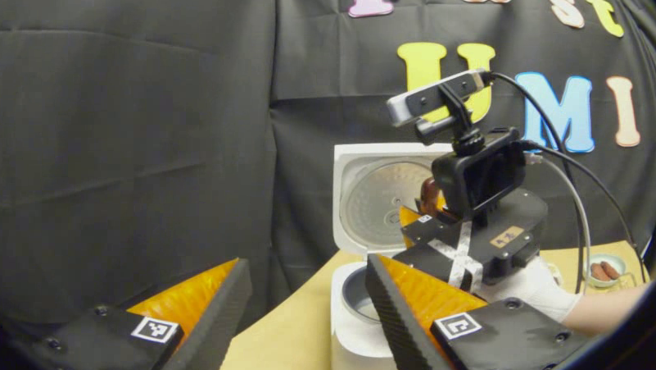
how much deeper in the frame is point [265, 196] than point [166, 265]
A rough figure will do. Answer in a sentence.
Point [265, 196] sits 386mm further back.
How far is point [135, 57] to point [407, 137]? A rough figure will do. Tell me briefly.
Best guess: 926mm.
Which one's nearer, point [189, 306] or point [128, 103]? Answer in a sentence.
Point [189, 306] is closest.
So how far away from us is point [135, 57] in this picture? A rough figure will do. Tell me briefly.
Approximately 469mm.
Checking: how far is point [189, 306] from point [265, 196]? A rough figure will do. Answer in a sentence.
The distance is about 965mm.
